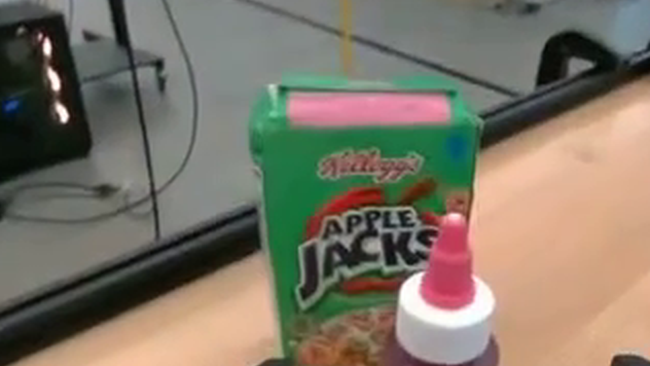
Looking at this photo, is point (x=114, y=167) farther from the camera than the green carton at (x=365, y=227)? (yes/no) Yes.
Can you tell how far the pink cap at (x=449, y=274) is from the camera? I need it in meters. Approximately 0.2m.
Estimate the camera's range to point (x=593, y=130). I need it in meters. Approximately 0.5m.
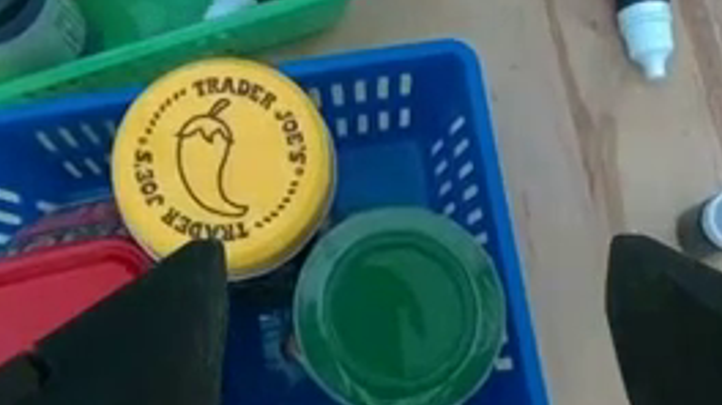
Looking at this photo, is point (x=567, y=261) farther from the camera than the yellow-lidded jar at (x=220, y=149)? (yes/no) Yes.
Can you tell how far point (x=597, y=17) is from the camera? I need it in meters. Approximately 0.3m.
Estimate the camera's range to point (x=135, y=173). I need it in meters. Approximately 0.2m.
